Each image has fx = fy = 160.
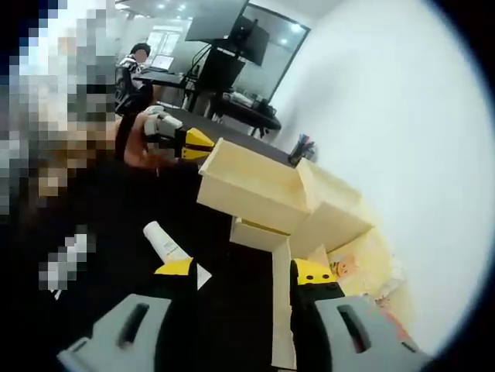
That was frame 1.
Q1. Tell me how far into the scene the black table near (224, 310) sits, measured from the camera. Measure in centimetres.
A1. 17.7

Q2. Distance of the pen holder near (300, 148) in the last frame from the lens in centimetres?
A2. 68.0

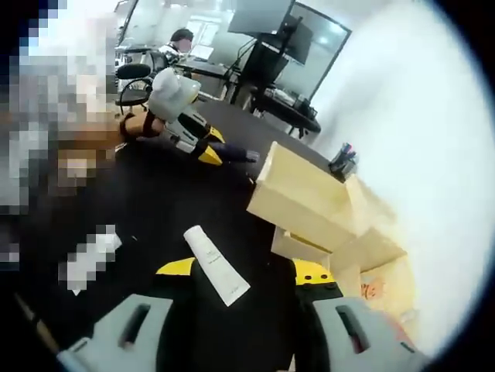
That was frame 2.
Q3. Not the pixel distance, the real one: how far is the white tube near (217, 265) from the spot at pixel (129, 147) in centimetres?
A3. 29.3

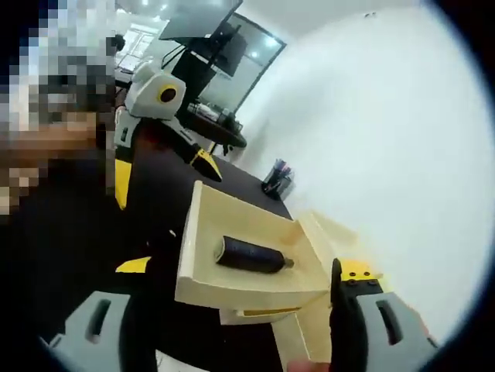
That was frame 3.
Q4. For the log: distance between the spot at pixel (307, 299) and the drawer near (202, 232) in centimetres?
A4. 15.3

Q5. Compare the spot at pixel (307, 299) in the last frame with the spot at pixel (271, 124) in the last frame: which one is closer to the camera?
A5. spot at pixel (307, 299) in the last frame

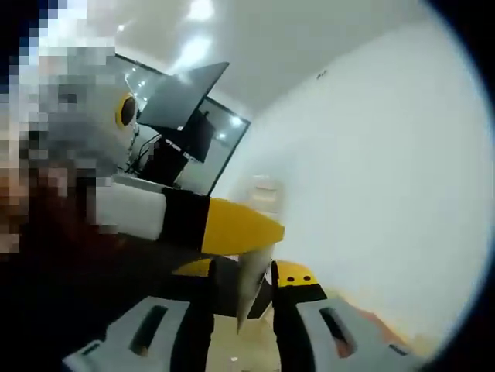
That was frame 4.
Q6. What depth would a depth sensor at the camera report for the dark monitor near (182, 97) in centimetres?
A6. 60.2

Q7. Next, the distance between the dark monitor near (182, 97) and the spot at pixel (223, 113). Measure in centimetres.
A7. 213.1

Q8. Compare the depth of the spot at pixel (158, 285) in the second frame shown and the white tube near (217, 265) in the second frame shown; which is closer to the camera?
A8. spot at pixel (158, 285) in the second frame shown

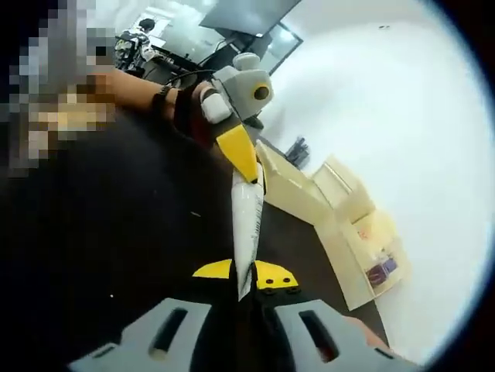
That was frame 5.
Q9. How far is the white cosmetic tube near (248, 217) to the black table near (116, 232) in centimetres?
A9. 9.9

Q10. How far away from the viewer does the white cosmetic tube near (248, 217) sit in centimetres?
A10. 12.2

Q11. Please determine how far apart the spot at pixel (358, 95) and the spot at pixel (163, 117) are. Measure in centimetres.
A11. 93.6

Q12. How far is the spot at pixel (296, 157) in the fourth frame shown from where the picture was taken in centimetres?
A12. 90.2

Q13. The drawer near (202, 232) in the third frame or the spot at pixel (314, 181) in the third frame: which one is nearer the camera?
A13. drawer near (202, 232) in the third frame

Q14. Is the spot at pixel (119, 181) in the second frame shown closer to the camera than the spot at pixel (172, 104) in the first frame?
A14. yes

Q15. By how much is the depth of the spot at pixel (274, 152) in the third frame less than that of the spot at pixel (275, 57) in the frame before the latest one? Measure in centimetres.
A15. 41.1

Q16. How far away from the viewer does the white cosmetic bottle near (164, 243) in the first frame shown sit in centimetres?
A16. 19.8

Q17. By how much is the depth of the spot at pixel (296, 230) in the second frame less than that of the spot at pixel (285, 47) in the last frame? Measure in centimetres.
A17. 164.4

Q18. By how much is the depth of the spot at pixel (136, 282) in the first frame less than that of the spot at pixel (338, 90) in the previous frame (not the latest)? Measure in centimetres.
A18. 64.1

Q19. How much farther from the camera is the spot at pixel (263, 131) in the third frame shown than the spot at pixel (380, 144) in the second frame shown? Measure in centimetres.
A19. 68.7

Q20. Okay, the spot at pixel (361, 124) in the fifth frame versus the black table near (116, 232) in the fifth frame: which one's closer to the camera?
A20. black table near (116, 232) in the fifth frame

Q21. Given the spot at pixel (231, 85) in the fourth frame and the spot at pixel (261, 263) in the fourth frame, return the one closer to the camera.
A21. spot at pixel (261, 263) in the fourth frame

